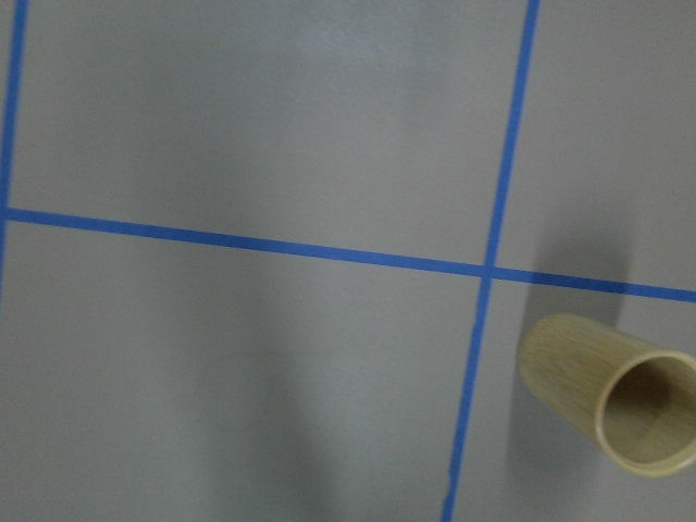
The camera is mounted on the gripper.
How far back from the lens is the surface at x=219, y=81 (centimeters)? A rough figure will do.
40 cm

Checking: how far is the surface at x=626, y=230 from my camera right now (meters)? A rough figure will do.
0.43 m

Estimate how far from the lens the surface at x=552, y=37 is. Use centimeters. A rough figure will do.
41 cm

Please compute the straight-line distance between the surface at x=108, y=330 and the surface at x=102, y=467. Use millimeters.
118 mm

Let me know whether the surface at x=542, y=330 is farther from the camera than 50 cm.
no

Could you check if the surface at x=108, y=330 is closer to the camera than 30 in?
yes

